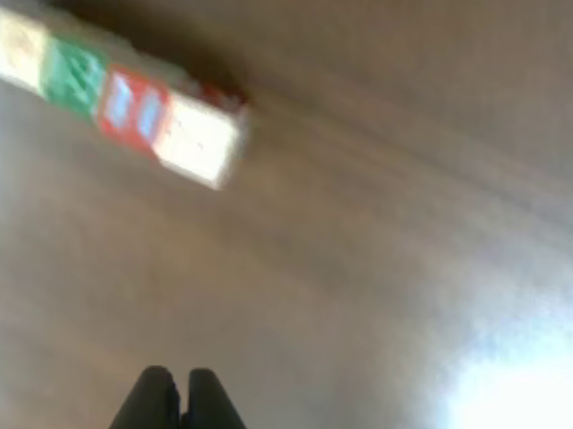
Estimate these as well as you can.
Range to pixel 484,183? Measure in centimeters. roughly 28.9 cm
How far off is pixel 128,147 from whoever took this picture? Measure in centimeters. roughly 31.1 cm
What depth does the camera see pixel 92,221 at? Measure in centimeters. roughly 33.2 cm
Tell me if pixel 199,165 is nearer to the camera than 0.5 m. yep
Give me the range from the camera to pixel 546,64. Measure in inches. roughly 10.5 in
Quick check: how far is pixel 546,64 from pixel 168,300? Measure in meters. roughly 0.209 m
